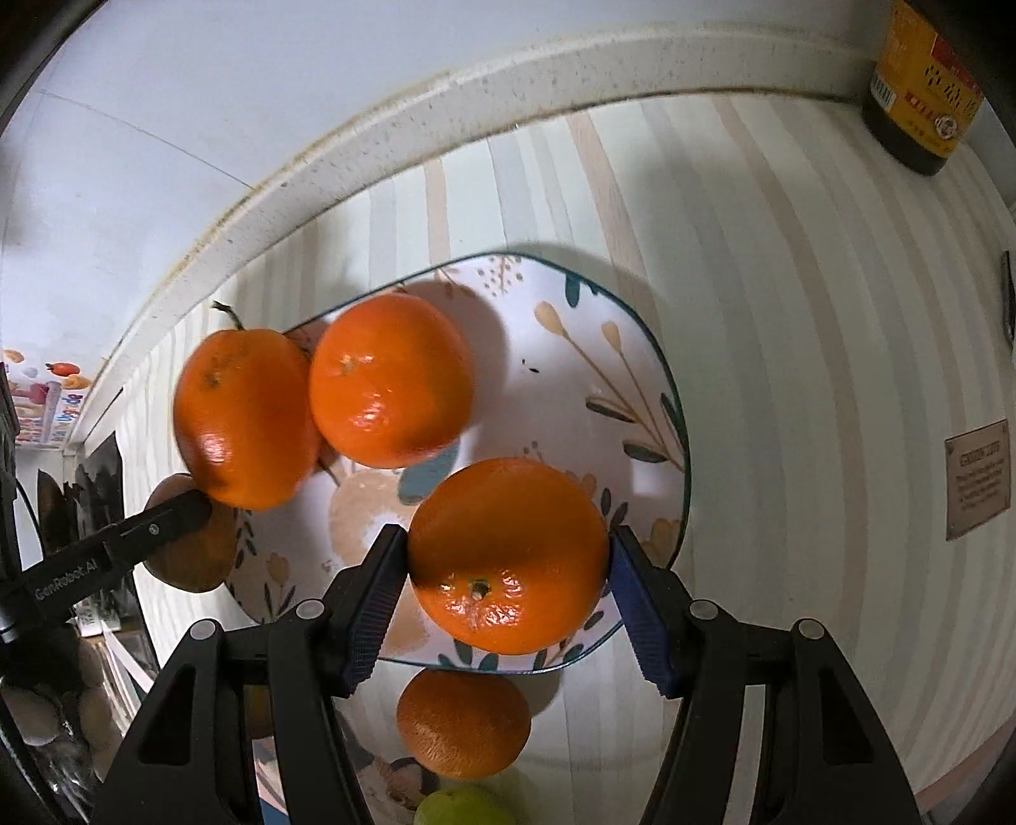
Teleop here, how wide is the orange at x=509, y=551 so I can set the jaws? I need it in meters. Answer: Probably around 0.056 meters.
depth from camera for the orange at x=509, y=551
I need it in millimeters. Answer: Maybe 96 millimeters.
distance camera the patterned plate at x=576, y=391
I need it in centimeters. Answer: Roughly 14.2 centimeters from the viewpoint.
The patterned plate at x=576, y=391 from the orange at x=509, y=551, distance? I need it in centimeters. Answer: About 6.9 centimeters apart.
